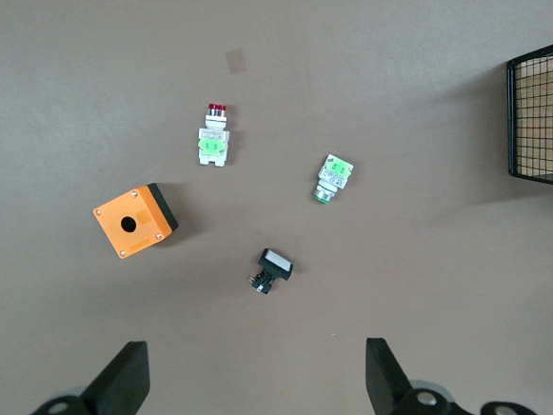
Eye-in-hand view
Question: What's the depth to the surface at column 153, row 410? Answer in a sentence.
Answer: The surface at column 153, row 410 sits 25.0 inches from the camera.

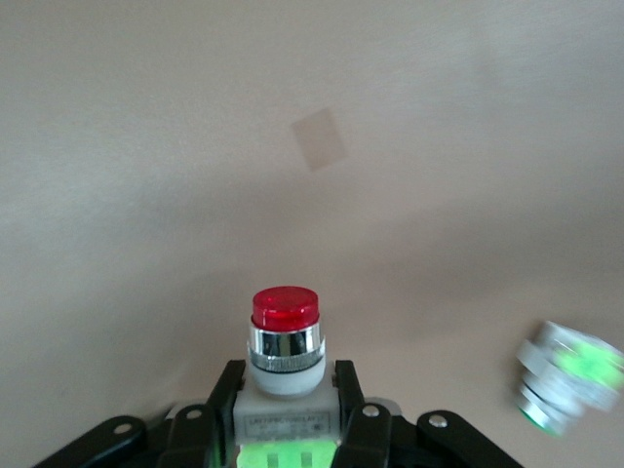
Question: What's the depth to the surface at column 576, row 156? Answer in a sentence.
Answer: The surface at column 576, row 156 sits 8.5 inches from the camera.

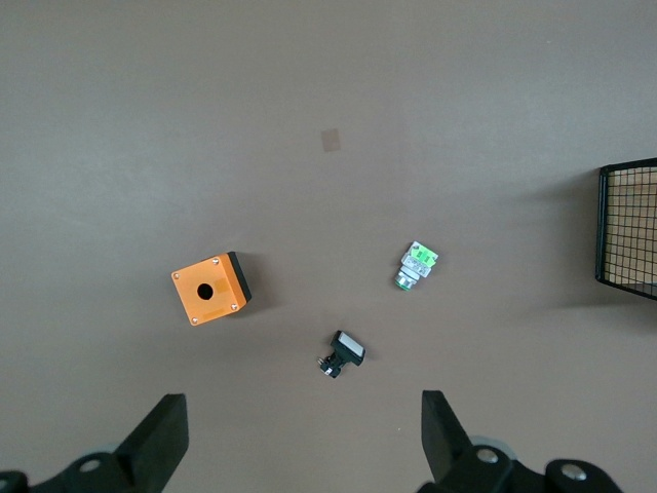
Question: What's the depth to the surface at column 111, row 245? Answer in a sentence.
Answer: The surface at column 111, row 245 sits 23.2 inches from the camera.

